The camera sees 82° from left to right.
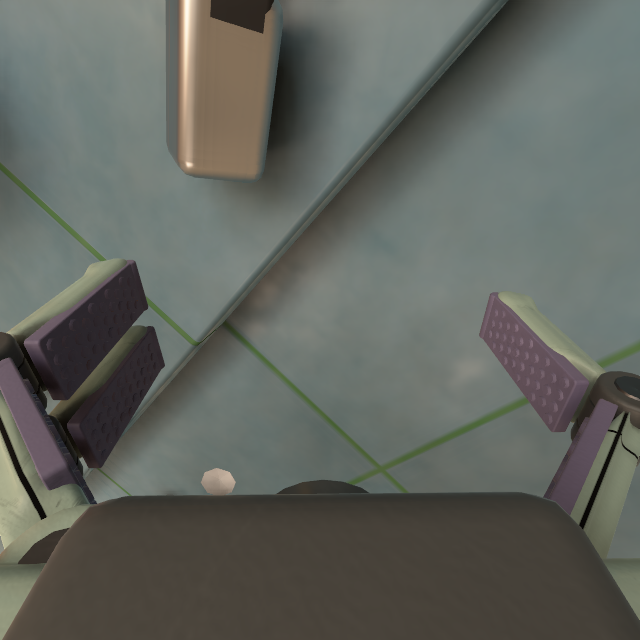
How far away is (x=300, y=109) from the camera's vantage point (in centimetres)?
22.9

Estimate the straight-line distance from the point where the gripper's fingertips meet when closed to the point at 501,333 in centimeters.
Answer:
6.2

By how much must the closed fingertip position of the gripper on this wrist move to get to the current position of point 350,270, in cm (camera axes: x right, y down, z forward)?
(2.7, -4.2, 18.9)

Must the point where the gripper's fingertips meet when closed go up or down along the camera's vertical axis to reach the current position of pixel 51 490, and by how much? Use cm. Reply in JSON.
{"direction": "down", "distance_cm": 2.7}

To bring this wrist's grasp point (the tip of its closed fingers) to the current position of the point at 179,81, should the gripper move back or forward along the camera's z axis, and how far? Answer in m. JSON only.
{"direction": "forward", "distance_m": 0.043}

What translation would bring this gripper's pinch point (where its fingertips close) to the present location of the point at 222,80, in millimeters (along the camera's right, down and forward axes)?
(-47, -115, 45)

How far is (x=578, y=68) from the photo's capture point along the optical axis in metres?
0.22

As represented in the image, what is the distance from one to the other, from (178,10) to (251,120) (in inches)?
2.05

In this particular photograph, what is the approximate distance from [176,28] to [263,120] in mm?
53

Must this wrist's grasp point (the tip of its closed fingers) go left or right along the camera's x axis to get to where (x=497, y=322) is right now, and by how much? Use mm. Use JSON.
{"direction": "right", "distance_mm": 60}

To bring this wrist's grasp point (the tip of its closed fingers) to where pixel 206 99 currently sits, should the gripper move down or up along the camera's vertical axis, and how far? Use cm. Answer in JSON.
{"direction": "up", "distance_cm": 10.7}

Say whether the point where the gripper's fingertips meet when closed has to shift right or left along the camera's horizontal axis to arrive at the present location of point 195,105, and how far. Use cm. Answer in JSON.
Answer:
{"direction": "left", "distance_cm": 6.1}

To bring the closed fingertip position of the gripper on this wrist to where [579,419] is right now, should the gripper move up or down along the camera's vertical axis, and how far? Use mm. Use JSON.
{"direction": "down", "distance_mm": 27}

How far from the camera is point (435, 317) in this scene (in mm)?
317

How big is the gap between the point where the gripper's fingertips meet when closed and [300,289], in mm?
216

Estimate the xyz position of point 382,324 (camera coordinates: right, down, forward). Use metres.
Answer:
(0.058, 0.004, 0.336)

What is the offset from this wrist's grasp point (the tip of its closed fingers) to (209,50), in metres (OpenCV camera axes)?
(-0.051, -0.123, 0.036)

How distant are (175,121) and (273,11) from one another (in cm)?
7.0

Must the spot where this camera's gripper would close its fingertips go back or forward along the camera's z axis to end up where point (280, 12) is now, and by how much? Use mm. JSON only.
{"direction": "forward", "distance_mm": 43}

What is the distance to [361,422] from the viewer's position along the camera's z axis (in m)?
0.40
